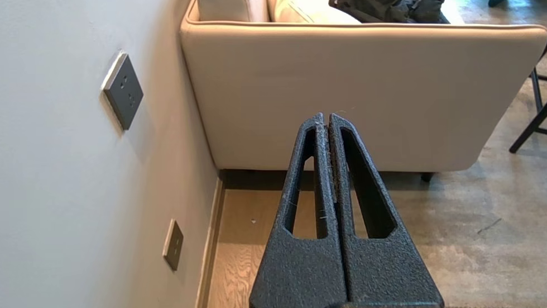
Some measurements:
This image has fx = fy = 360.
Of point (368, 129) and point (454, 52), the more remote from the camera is point (368, 129).
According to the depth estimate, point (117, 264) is 21.8 inches from the camera.
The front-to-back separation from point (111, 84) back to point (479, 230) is 26.5 inches.
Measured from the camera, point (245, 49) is 32.5 inches away.
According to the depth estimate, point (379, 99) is 36.4 inches from the camera.
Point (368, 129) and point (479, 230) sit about 21.7 inches from each other.
